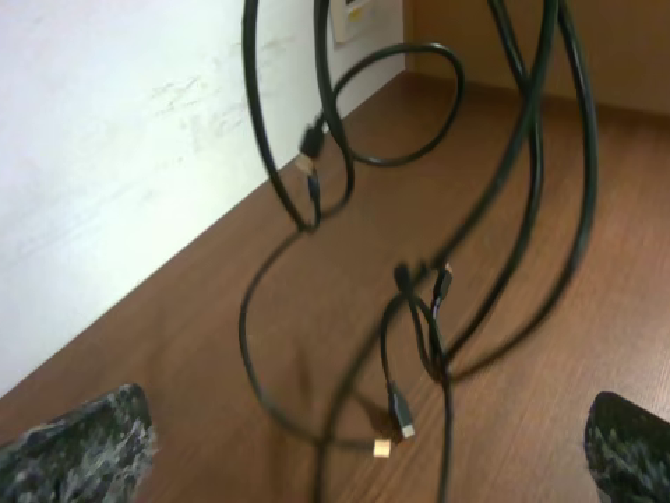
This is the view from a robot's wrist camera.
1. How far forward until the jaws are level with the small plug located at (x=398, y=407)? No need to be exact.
10 inches
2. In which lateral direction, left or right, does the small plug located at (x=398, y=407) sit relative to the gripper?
right
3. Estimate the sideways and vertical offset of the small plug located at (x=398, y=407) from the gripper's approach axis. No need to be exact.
1 inch right, 10 inches down
